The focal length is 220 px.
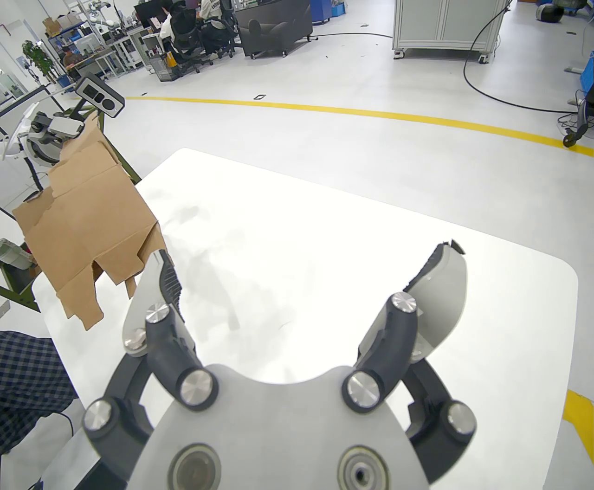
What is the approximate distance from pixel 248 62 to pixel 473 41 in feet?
8.420

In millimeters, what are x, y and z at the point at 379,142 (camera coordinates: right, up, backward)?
(586, 586, -1428)

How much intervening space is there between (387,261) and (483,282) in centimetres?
14.0

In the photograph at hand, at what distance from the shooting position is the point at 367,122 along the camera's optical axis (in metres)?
1.580

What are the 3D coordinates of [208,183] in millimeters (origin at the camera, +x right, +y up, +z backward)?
(-227, 137, -616)

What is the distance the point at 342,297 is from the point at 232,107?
2325 mm

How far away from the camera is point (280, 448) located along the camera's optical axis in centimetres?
4.8

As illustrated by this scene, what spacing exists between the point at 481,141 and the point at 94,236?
1851mm

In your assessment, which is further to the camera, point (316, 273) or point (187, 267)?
point (187, 267)

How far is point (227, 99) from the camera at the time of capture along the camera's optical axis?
2278 mm

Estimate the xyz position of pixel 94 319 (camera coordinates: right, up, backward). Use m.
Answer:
(-0.229, -0.103, -0.246)

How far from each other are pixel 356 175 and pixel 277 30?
2.174m

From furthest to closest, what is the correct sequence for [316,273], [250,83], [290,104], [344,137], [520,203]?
[250,83] → [290,104] → [344,137] → [520,203] → [316,273]

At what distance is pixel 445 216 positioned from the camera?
107.4 centimetres

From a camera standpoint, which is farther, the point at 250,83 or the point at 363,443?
the point at 250,83

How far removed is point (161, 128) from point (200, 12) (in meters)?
1.738

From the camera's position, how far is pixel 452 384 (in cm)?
25.2

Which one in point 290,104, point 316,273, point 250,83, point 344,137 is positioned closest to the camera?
point 316,273

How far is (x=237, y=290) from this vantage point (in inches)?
15.84

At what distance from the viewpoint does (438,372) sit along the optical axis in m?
0.264

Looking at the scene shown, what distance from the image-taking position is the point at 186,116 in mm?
2239

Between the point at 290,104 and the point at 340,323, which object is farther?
the point at 290,104

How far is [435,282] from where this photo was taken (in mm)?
76
